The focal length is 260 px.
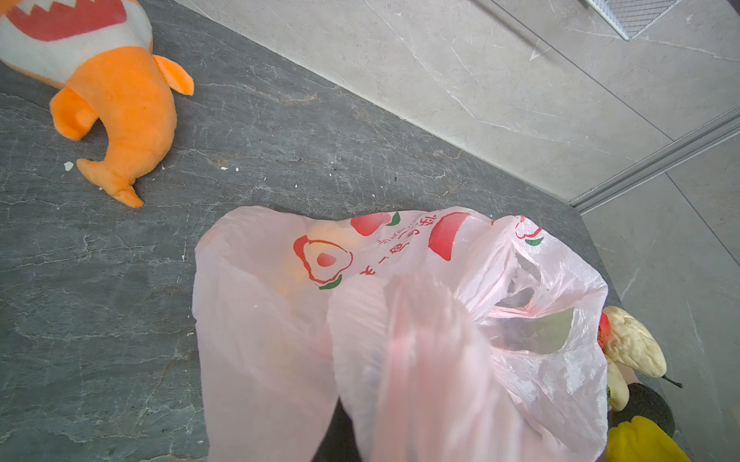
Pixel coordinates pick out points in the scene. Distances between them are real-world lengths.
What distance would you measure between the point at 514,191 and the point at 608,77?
0.256 m

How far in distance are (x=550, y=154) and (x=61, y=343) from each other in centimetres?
84.7

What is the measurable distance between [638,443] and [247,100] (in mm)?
625

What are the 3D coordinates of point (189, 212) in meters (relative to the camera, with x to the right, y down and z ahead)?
(-0.192, -0.007, 0.275)

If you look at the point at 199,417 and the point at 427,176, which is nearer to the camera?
the point at 199,417

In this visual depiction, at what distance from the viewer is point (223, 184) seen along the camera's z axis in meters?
0.307

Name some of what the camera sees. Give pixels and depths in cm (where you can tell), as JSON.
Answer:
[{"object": "plastic bag", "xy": [421, 339]}, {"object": "orange plush shark", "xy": [120, 108], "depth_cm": 24.3}]

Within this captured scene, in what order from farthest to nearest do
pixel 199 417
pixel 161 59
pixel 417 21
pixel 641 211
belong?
1. pixel 641 211
2. pixel 417 21
3. pixel 161 59
4. pixel 199 417

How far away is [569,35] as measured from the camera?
1.479 ft

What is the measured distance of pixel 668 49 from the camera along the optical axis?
0.461 m

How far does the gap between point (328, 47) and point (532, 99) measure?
0.425 metres

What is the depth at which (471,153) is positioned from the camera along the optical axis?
65.2 centimetres

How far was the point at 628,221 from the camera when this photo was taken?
2.199 feet

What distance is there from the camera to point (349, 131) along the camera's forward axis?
0.455 m

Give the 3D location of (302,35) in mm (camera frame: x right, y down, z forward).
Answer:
(-123, -312, 471)

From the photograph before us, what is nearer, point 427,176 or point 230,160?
point 230,160

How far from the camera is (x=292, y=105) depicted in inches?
16.64

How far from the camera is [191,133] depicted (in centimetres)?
32.0
